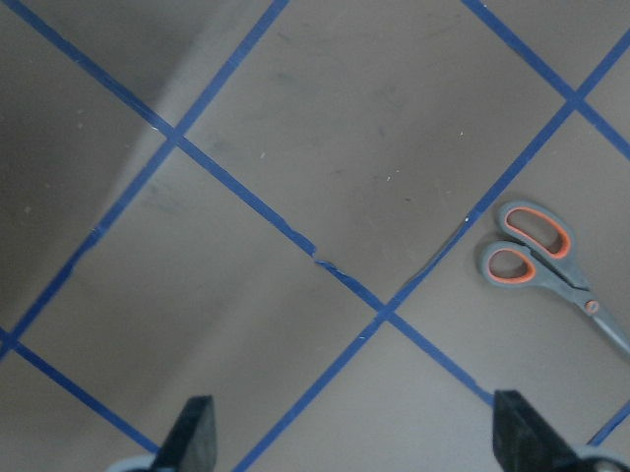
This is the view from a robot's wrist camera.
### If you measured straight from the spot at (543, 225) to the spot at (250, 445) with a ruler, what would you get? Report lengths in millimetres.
333 millimetres.

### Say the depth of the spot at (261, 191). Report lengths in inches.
15.4 inches.

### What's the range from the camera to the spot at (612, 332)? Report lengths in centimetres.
41.3 centimetres.

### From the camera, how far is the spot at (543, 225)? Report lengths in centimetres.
39.8 centimetres.

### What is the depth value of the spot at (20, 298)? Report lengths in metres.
0.404 metres.

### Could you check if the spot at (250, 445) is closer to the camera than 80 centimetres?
Yes.

